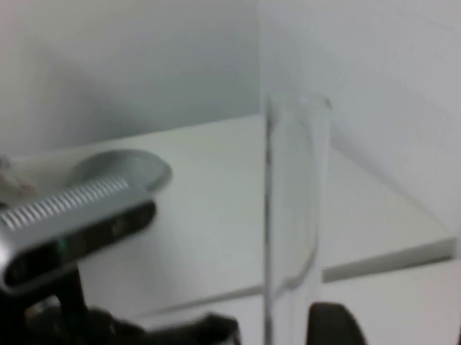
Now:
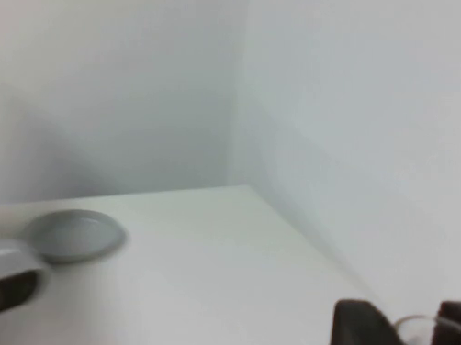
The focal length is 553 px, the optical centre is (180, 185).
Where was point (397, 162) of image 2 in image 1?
[430, 71]
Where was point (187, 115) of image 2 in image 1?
[218, 48]
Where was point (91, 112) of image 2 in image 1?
[123, 54]
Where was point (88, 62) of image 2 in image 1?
[116, 5]
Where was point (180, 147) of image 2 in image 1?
[213, 81]
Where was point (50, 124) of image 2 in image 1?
[85, 70]
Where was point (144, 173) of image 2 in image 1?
[180, 111]
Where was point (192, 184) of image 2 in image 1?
[227, 118]
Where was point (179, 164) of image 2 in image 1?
[213, 99]
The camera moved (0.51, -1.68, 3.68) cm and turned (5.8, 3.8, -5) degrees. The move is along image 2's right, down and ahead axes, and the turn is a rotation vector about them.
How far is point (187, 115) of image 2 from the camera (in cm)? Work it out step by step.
Same point in image 1: (218, 48)
Lens distortion: small
Without the rotation = (218, 48) rotated by (-5.8, -3.8, 5) degrees = (190, 109)
Disparity in y = 109 - 115 = -6 px, too small to triangulate
Estimated depth ≈ 105.9 cm
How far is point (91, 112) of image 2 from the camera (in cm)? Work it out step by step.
Same point in image 1: (123, 54)
Lens distortion: small
Without the rotation = (123, 54) rotated by (-5.8, -3.8, 5) degrees = (96, 105)
Disparity in y = 105 - 112 = -7 px, too small to triangulate
Estimated depth ≈ 100.3 cm
